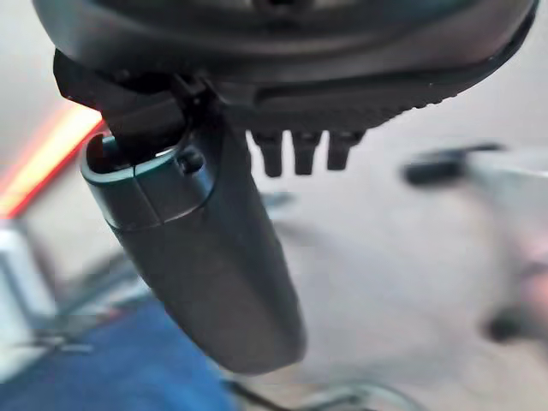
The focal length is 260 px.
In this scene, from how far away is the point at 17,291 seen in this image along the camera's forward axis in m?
0.944

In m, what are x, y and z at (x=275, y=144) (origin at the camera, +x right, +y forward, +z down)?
(0.001, 0.131, -0.036)

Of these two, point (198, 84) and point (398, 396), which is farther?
point (398, 396)

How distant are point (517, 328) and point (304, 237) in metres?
0.461

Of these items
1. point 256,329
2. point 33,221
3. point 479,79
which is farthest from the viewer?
point 33,221

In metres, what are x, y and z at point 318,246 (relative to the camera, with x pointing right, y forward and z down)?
(0.109, 0.627, 0.077)

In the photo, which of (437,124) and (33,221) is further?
(33,221)

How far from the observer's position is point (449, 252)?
20.64 inches

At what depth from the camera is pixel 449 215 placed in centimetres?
52.5

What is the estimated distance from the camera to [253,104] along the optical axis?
65 mm

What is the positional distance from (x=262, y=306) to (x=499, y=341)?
0.672m

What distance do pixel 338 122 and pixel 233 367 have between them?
0.313ft

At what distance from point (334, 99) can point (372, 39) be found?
1.7 centimetres

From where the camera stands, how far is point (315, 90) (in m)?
0.060

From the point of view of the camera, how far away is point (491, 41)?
0.049 meters

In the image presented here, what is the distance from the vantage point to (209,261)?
0.230 ft

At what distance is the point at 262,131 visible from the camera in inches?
3.63

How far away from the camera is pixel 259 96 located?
62 millimetres

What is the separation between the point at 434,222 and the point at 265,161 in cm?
51.1

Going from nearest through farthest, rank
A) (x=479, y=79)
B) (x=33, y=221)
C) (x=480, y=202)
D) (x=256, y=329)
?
(x=479, y=79)
(x=256, y=329)
(x=480, y=202)
(x=33, y=221)

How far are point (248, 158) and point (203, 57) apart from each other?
0.032 metres

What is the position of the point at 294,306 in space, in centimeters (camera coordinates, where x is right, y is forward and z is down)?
(0.8, 9.8, 3.5)

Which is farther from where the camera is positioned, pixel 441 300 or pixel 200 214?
pixel 441 300
